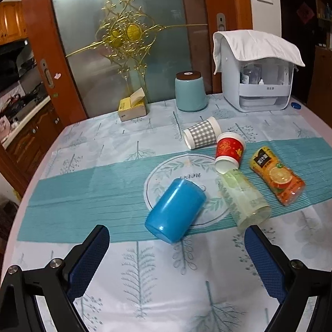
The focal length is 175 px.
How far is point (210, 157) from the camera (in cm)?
42.9
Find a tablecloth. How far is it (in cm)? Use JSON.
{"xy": [130, 273], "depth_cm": 26.2}
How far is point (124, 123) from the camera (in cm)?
60.3
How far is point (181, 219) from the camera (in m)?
0.276
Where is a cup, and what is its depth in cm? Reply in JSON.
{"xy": [175, 210], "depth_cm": 27.7}
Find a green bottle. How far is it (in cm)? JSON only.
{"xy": [244, 198], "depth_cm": 26.7}
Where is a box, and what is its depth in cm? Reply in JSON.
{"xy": [257, 80], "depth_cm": 47.3}
